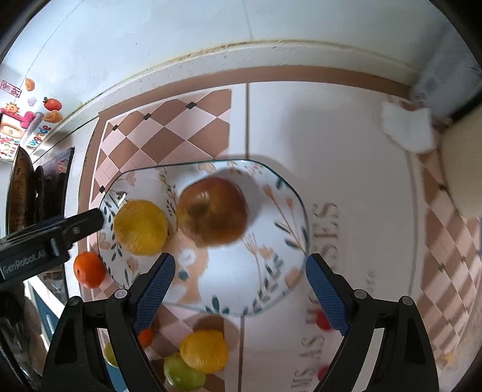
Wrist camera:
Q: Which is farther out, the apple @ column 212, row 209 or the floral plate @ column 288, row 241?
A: the floral plate
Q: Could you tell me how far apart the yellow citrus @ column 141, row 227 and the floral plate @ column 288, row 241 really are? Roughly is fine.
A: 6 inches
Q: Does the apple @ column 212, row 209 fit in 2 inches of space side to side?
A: nope
